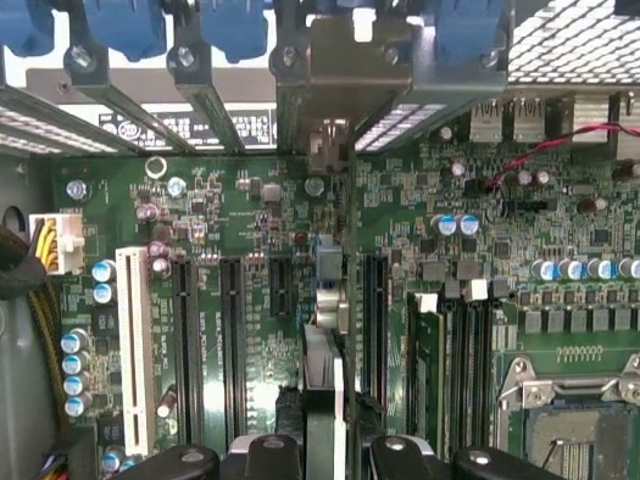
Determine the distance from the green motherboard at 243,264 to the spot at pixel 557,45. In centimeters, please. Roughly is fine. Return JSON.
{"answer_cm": 14}
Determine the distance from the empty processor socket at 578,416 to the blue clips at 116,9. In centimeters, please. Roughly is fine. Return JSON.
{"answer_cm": 24}
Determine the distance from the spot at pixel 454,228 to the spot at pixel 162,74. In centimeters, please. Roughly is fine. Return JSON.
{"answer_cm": 14}
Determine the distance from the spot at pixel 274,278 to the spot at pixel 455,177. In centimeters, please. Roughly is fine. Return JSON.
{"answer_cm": 9}
